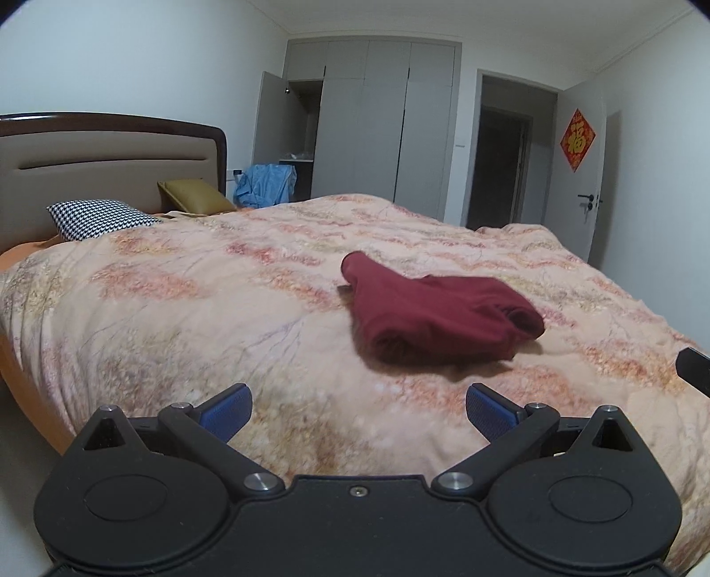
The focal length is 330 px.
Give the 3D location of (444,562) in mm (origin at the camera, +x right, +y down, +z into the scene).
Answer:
(14, 41, 40)

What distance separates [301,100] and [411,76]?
140.7cm

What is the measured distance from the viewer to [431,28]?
2426 millimetres

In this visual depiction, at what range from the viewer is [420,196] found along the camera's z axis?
3061mm

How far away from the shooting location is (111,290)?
1.432 feet

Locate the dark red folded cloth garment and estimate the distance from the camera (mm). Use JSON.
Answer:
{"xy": [437, 318], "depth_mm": 377}

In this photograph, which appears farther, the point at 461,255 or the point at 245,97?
the point at 245,97

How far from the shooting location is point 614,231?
6.990 ft

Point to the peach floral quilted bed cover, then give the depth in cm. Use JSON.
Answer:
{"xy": [200, 302], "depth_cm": 44.3}

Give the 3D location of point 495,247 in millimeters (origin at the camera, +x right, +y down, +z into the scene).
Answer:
(545, -229, 1247)

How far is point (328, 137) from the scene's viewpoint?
3.053 metres

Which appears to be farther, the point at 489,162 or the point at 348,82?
the point at 489,162

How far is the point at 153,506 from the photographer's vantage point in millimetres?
45

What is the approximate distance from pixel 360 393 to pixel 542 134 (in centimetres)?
468.7

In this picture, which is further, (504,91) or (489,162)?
(489,162)

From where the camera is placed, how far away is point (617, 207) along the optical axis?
6.794 feet

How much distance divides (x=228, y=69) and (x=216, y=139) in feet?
2.579

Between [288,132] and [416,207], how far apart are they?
1696 millimetres

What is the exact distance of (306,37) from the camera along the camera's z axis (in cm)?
271.7
